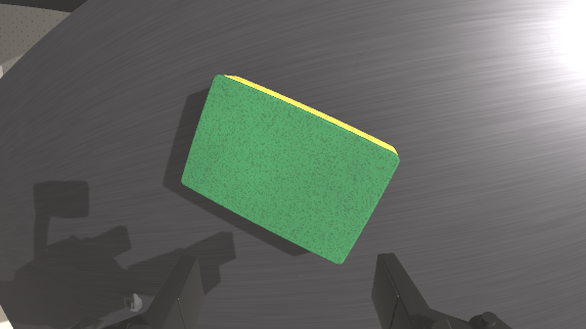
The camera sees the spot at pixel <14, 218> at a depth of 11.4 inches.
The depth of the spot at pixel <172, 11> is 7.2 inches.
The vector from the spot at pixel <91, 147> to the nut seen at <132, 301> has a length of 5.6 inches.
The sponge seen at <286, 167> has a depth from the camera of 6.3 inches.
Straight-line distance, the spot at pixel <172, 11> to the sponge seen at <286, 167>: 5.2 inches.
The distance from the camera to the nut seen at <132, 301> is 9.6 inches.
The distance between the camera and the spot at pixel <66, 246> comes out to 10.4 inches.
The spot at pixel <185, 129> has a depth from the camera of 7.9 inches.
